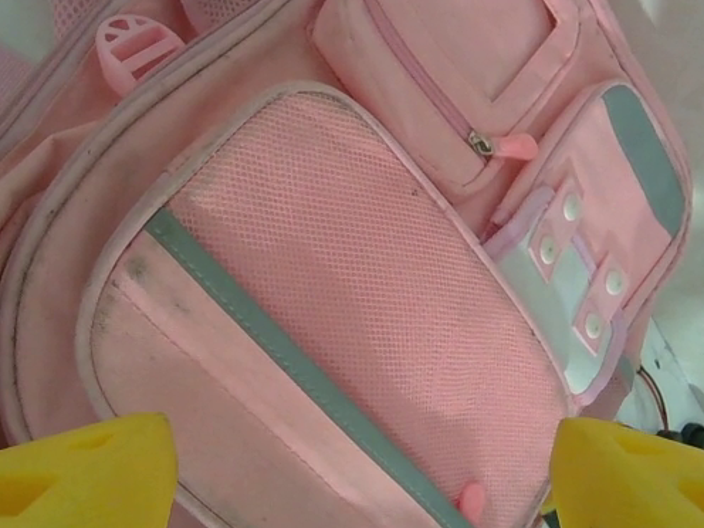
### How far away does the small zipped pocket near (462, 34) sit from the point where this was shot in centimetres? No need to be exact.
Maybe 27 centimetres.

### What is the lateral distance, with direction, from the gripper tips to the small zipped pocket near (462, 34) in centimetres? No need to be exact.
4 centimetres right.

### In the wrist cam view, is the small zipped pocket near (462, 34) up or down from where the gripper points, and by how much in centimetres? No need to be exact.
I'd say 4 centimetres up.

